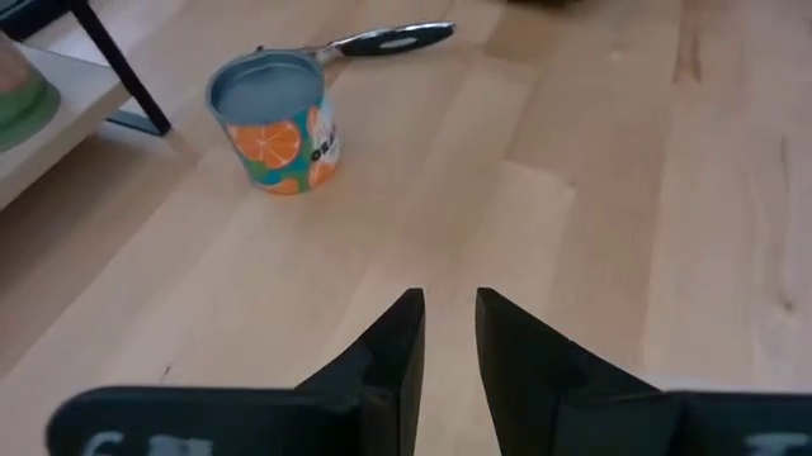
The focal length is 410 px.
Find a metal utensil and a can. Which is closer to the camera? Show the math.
Metal utensil: at (385, 42), depth ≈ 31.5 cm
Can: at (267, 96), depth ≈ 23.1 cm
Depths: 23.1 < 31.5
Closer: can
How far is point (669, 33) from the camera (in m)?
0.328
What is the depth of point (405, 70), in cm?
31.6
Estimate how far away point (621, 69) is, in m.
0.307
